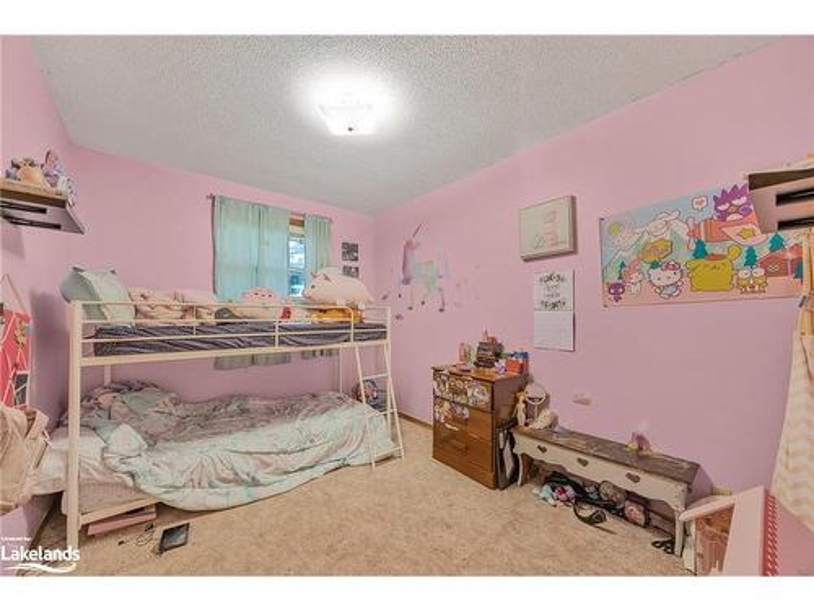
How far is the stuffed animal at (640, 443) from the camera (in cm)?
204.5
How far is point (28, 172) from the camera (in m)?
1.311
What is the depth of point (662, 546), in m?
1.719
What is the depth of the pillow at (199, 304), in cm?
241.4
